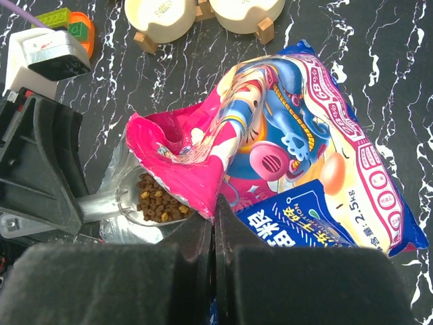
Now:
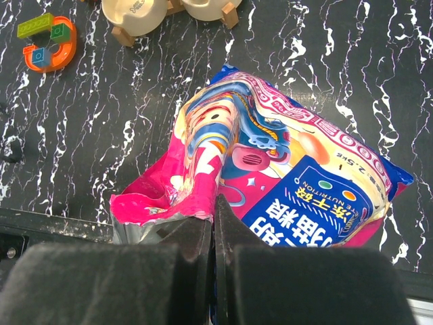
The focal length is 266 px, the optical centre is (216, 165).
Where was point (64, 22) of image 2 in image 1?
[82, 19]
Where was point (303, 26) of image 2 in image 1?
[346, 49]
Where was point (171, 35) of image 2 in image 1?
[198, 45]
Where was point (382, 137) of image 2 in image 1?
[424, 185]
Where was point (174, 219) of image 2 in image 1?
moved
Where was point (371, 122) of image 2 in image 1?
[413, 168]
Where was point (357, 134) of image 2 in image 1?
[396, 178]
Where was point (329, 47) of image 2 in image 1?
[374, 76]
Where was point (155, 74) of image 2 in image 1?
[178, 87]
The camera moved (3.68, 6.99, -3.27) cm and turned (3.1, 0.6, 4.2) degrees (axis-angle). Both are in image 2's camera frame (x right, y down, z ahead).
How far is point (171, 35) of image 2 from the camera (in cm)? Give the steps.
Same point in image 1: (198, 45)
Lens distortion: small
With the camera's turn undone = (198, 45) rotated by (-3.1, -0.6, -4.2) degrees = (188, 64)
Parallax in y = 64 - 35 = 29 px
Pixels from centre = 64 - 165 = -101 px
Depth = (focal length * move down - pixels from centre * move ahead) / parallax = (266 * 6.99 - (-101) * (-3.27)) / 29 = (1859.34 - 330.27) / 29 = 1529.07 / 29 = 52.7 cm
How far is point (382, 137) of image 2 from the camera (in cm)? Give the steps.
Same point in image 1: (424, 185)
Lens distortion: small
With the camera's turn undone = (424, 185) rotated by (-3.1, -0.6, -4.2) degrees = (422, 184)
Parallax in y = 184 - 137 = 47 px
Pixels from centre = 184 - 165 = 19 px
Depth = (focal length * move down - pixels from centre * move ahead) / parallax = (266 * 6.99 - 19 * (-3.27)) / 47 = (1859.34 - (-62.13)) / 47 = 1921.47 / 47 = 40.9 cm
